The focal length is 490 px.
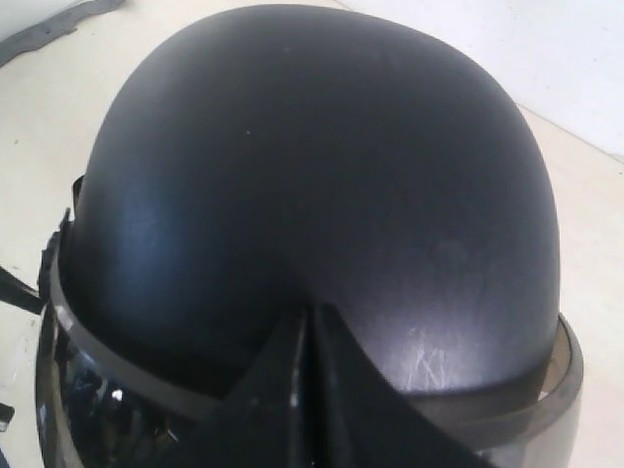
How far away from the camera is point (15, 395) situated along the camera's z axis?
49.5cm

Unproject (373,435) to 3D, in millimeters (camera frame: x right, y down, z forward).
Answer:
(8, 27, 68)

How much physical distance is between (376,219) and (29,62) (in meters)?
0.746

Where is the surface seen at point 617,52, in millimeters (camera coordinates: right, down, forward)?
(307, -182, 486)

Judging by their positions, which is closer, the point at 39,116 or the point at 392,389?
the point at 392,389

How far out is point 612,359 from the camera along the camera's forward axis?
1.495 ft

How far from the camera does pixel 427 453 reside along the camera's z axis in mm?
64

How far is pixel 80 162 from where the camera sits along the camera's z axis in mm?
610

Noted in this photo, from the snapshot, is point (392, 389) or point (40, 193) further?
point (40, 193)

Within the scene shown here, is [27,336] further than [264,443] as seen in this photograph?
Yes

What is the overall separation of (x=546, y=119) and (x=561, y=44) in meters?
0.097

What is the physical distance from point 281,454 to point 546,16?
57.8cm

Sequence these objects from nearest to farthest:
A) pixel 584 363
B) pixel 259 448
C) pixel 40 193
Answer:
pixel 259 448 < pixel 584 363 < pixel 40 193

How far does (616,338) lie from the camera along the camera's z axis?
46.2 centimetres

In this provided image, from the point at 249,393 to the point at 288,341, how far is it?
0.063ft

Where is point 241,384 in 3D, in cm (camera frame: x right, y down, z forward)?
(-1.2, 2.5, 8.3)

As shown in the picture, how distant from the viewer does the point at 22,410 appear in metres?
0.489

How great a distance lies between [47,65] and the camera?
0.688 metres

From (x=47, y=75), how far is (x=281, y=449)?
760mm

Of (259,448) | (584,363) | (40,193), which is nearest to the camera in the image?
(259,448)

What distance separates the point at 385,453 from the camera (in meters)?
0.064

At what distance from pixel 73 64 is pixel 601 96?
0.677m

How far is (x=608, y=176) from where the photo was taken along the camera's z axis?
534mm
